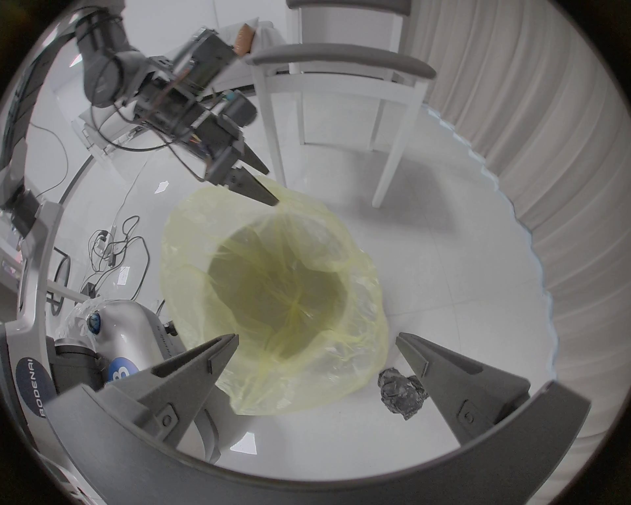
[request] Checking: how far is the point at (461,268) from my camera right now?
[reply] 47.8cm
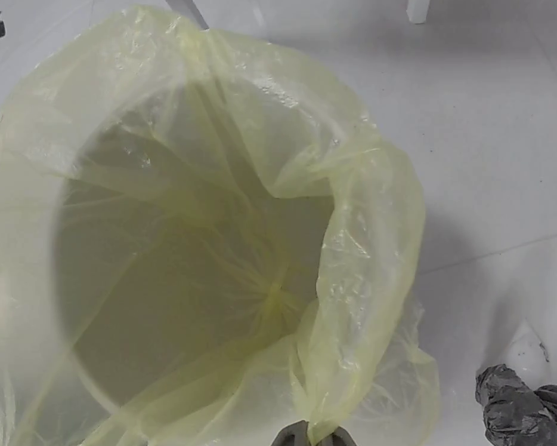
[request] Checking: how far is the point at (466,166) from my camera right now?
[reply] 36.1cm
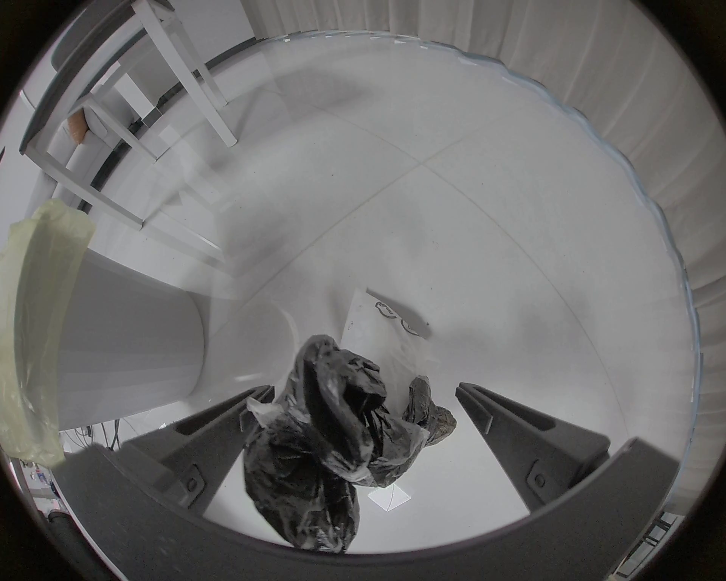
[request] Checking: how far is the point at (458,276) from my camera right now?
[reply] 21.6cm
